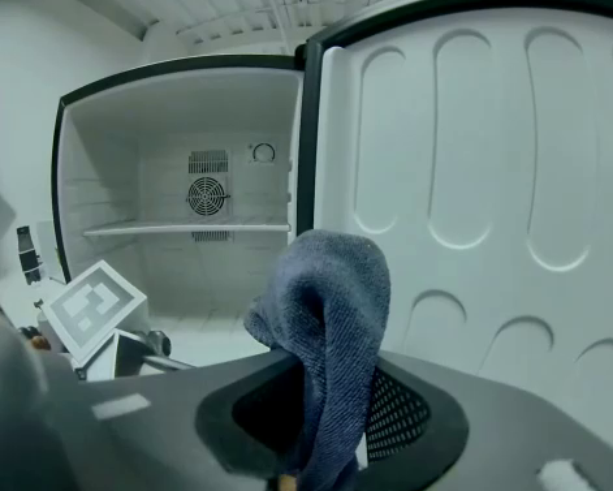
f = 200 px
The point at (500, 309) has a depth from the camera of 8 cm.
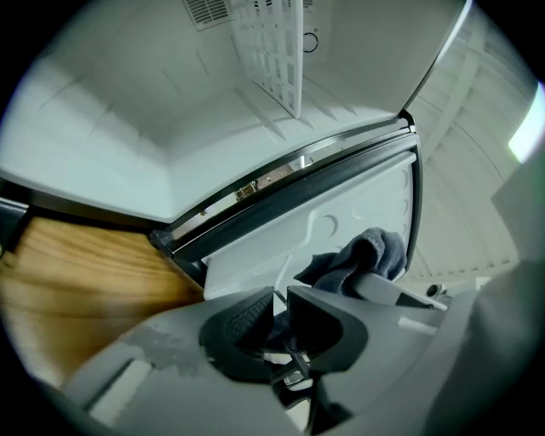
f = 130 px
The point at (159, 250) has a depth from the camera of 15 cm.
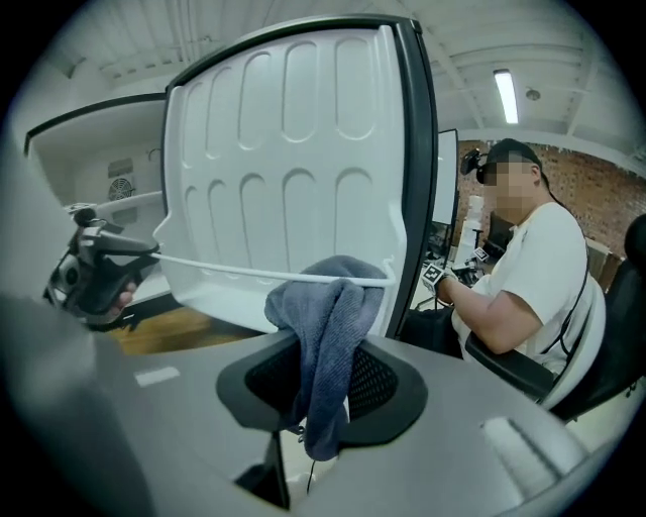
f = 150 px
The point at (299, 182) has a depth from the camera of 15 cm.
